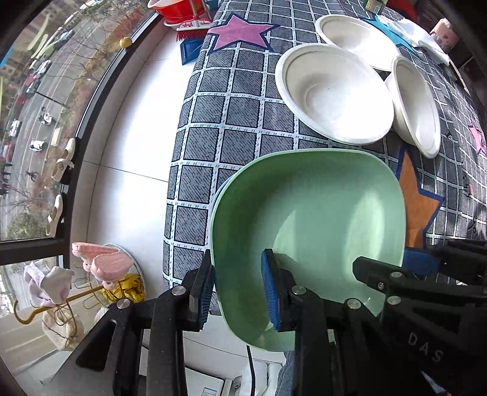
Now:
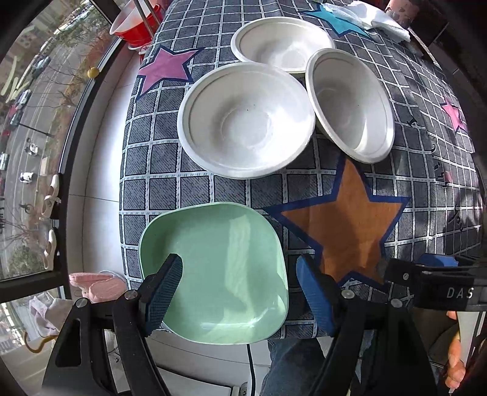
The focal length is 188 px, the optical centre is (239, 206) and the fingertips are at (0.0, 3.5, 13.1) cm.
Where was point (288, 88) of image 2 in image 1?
[369, 79]
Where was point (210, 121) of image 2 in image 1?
[298, 87]
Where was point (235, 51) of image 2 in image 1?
[322, 35]
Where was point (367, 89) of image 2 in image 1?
[422, 98]
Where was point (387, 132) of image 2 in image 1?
[435, 137]
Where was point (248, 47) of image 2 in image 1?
[328, 35]
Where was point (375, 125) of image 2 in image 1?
[426, 129]
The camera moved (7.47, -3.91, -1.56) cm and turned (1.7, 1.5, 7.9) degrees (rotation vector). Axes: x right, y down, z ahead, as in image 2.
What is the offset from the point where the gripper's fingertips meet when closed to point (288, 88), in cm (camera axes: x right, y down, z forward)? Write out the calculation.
In image 1: (369, 79)
Lens distortion: too large to triangulate
Depth ≈ 16.1 cm
Right of the camera ≈ 5.1 cm
Down from the camera ≈ -12.2 cm
From the fingertips = (right, down, depth) - fingertips = (5.1, -12.2, 16.1) - (0.0, 3.5, 13.1) = (5.1, -15.7, 3.0) cm
Is that point where the fingertips would close? no
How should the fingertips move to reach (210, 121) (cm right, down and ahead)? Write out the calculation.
In image 1: (298, 87)
Lens distortion: too large to triangulate
Depth ≈ 19.2 cm
Right of the camera ≈ -3.2 cm
Down from the camera ≈ -9.5 cm
From the fingertips = (right, down, depth) - fingertips = (-3.2, -9.5, 19.2) - (0.0, 3.5, 13.1) = (-3.2, -13.0, 6.1) cm
Is that point where the fingertips would close? no
